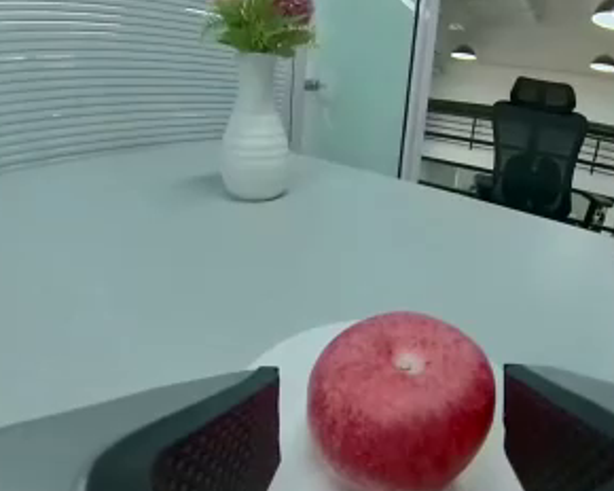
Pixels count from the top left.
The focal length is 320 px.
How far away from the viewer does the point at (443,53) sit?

The depth is 167 in.

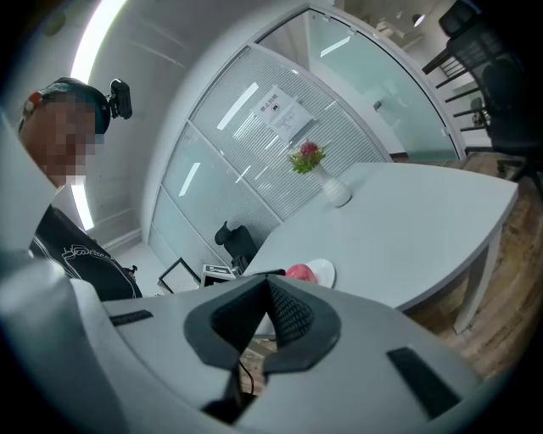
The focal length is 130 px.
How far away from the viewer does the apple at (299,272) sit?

The depth is 11 in.

